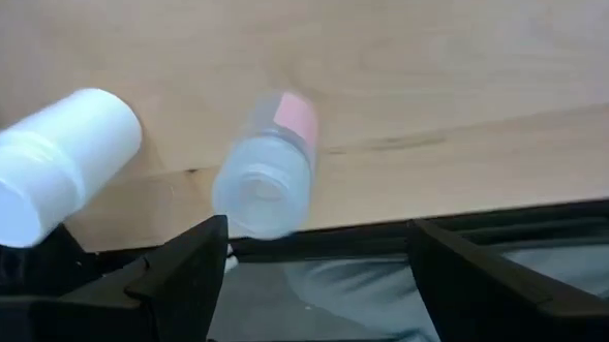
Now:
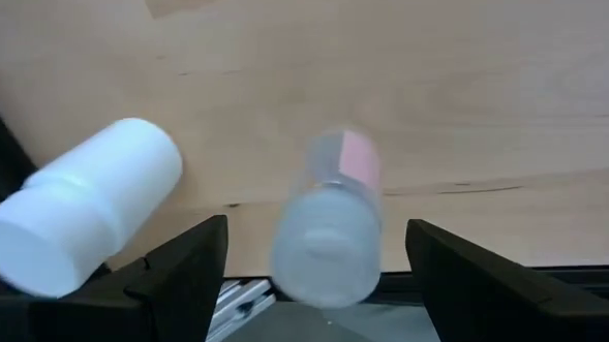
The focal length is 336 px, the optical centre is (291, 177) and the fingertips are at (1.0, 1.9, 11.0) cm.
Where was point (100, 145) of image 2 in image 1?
[62, 111]
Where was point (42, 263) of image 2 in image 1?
[10, 217]
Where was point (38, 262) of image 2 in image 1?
[6, 216]
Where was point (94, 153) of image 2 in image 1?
[57, 117]
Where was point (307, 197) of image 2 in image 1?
[245, 144]
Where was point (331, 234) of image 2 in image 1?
[262, 170]
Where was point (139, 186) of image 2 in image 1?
[100, 148]
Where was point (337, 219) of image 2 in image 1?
[268, 159]
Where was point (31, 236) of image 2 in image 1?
[0, 189]
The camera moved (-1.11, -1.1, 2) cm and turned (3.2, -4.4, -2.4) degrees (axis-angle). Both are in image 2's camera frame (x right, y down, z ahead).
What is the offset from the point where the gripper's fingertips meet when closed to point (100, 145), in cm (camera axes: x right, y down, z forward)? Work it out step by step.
Match in image 1: (62, 111)
Lens distortion: small
With the camera's turn undone = (62, 111) rotated by (-3.2, 4.4, 2.4) degrees = (102, 124)
Parallax in y = 124 − 145 = -21 px
Pixels from centre = 124 − 177 = -53 px
Depth = (focal length × move down − pixels from centre × move ahead) / parallax = (336 × (-1.1) − (-53) × 2) / (-21) = (-369.6 − (-106)) / (-21) = -263.6 / (-21) = 12.6 cm
Right of the camera = (x − centre x) × depth / focal length = (100 − 291) × 12.6 / 336 = -7.2 cm
Down from the camera = (y − centre y) × depth / focal length = (145 − 177) × 12.6 / 336 = -1.2 cm
From the fingertips = (right, down, depth) − fingertips = (-7.2, -1.2, 12.6) − (1.0, 1.9, 11.0) = (-8.2, -3.1, 1.6) cm
Would the fingertips close on that exact spot? no
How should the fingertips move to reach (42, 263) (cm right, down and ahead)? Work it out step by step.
Match in image 1: (10, 217)
Lens distortion: small
With the camera's turn undone = (10, 217) rotated by (-3.2, 4.4, 2.4) degrees = (48, 223)
Parallax in y = 223 − 263 = -40 px
Pixels from centre = 223 − 177 = 46 px
Depth = (focal length × move down − pixels from centre × move ahead) / parallax = (336 × (-1.1) − 46 × 2) / (-40) = (-369.6 − 92) / (-40) = -461.6 / (-40) = 11.5 cm
Right of the camera = (x − centre x) × depth / focal length = (42 − 291) × 11.5 / 336 = -8.5 cm
Down from the camera = (y − centre y) × depth / focal length = (263 − 177) × 11.5 / 336 = 2.9 cm
From the fingertips = (right, down, depth) − fingertips = (-8.5, 2.9, 11.5) − (1.0, 1.9, 11.0) = (-9.5, 1.0, 0.5) cm
Would the fingertips close on that exact spot? no
